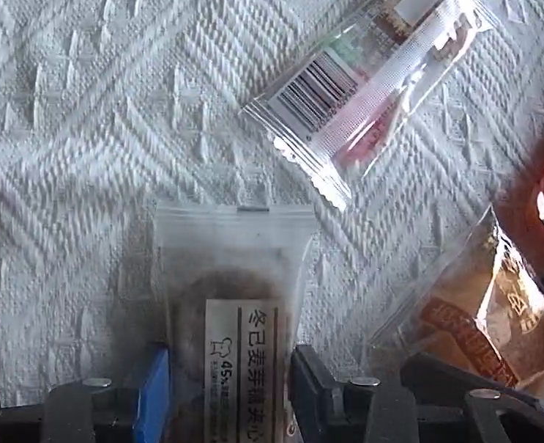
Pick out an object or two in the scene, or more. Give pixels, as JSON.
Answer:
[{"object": "long clear barcode pack", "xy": [370, 72]}]

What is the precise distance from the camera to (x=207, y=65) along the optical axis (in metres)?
0.182

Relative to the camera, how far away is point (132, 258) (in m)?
0.168

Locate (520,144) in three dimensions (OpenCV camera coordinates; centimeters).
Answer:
(10.5, -3.2, 21.2)

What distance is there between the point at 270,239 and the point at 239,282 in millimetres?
15

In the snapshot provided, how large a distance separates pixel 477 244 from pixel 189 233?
0.112 metres

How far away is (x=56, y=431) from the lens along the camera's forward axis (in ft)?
0.260

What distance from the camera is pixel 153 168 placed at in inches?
6.73

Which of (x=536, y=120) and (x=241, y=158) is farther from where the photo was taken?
(x=536, y=120)

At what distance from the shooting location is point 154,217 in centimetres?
17.1

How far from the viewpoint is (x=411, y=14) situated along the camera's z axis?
195 mm

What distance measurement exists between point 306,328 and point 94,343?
69 mm

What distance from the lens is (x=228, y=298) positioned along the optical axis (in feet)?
0.489

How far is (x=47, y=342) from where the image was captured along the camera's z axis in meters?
0.158

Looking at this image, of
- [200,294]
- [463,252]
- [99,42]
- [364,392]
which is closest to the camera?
[364,392]

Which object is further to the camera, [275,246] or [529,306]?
[529,306]

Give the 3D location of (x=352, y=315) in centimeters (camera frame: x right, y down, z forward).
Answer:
(2.8, 3.2, 18.4)

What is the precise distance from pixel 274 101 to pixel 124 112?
5.1cm
